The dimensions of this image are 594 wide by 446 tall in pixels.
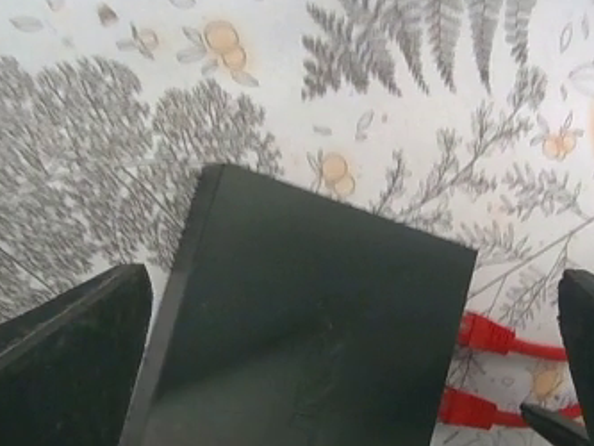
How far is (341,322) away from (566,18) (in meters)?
0.175

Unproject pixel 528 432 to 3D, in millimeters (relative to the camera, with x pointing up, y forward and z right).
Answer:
(-89, 292, 99)

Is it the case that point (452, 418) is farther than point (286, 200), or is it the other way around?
point (452, 418)

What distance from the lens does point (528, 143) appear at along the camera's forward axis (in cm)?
29.0

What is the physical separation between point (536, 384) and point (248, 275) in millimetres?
149

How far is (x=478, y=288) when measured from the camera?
0.280 meters

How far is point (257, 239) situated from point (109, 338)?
9.0 cm

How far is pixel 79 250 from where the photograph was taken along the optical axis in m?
0.222

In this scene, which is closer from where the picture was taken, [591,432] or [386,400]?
[591,432]

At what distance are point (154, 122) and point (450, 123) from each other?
116 mm

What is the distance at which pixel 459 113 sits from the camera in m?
0.276

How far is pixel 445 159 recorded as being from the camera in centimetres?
27.3

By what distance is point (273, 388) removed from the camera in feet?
0.722

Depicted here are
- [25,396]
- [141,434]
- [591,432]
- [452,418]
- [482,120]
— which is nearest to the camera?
[25,396]

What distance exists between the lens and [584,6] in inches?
11.86

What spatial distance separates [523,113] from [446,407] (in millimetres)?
126

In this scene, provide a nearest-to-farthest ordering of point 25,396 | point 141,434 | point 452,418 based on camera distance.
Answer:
point 25,396, point 141,434, point 452,418

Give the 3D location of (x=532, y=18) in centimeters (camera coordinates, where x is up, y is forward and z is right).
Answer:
(8.8, 29.0, 10.1)

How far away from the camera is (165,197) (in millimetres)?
232

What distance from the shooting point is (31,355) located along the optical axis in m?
0.101

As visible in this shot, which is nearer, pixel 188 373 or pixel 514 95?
pixel 188 373

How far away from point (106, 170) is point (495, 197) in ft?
0.502

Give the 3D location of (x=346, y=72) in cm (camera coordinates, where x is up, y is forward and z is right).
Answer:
(5.6, 25.6, 1.9)
